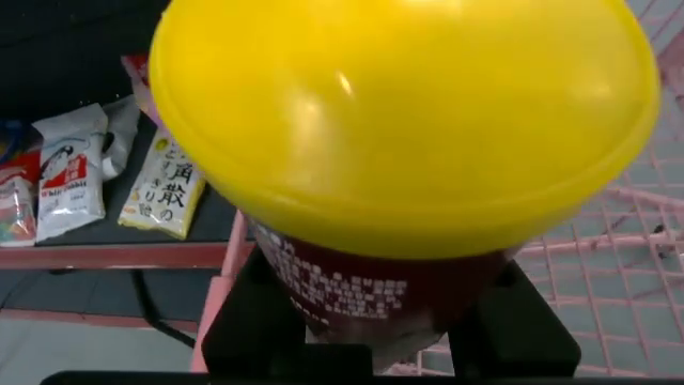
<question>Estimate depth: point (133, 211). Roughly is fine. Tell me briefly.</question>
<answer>About 518 mm from the camera.</answer>
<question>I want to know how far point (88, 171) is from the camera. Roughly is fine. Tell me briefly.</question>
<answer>Maybe 566 mm.</answer>
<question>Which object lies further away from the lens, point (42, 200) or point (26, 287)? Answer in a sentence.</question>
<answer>I'd go with point (26, 287).</answer>
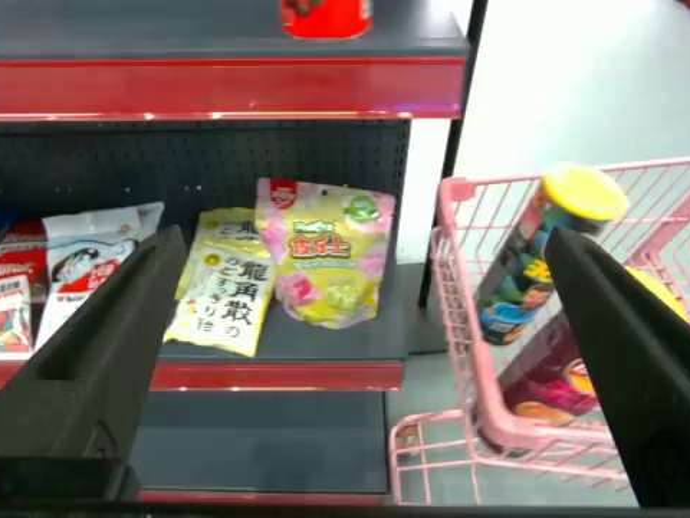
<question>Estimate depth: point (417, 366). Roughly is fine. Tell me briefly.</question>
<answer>About 1199 mm from the camera.</answer>
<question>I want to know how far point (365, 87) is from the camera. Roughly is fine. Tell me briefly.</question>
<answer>Maybe 327 mm.</answer>
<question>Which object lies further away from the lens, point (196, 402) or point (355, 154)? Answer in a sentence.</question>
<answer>I'd go with point (196, 402).</answer>
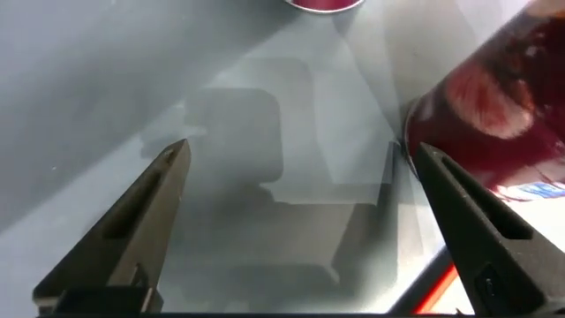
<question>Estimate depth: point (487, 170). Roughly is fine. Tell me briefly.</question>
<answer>About 102 mm from the camera.</answer>
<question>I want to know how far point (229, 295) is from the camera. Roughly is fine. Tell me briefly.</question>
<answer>Maybe 120 mm.</answer>
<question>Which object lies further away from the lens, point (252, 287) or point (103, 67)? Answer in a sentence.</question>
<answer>I'd go with point (103, 67).</answer>
